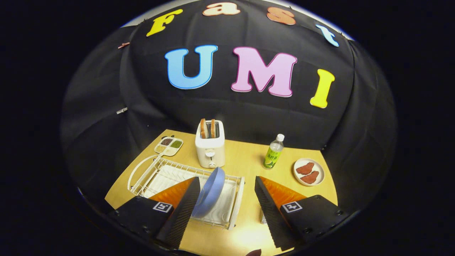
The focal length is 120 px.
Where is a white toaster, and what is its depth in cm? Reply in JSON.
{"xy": [210, 147], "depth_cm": 45.2}
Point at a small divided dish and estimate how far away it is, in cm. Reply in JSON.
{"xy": [169, 145], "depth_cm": 64.0}
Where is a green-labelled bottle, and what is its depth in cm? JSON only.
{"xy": [273, 153], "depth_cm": 47.5}
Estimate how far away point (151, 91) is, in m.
0.654
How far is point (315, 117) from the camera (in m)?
0.665
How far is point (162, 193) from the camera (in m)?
0.088
